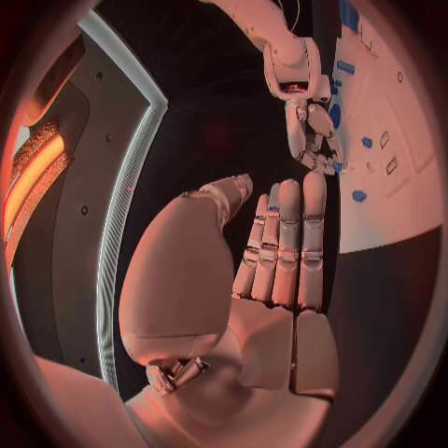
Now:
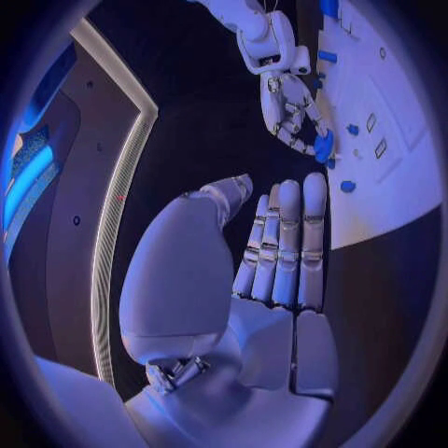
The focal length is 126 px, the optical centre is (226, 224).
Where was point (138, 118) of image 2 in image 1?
[148, 110]
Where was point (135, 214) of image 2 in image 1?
[143, 205]
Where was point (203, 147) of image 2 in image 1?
[213, 143]
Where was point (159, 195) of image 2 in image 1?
[167, 188]
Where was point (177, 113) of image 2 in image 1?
[187, 106]
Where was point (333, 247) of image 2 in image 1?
[341, 252]
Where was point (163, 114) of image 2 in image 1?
[173, 107]
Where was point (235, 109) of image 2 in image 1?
[247, 106]
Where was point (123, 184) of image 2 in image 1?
[132, 175]
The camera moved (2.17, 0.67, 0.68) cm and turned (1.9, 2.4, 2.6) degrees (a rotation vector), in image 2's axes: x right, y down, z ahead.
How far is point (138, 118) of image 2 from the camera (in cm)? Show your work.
Same point in image 1: (148, 110)
Lens distortion: too large to triangulate
Estimated depth ≈ 114.7 cm
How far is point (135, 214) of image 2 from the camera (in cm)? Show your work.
Same point in image 1: (143, 205)
Lens distortion: too large to triangulate
Estimated depth ≈ 107.7 cm
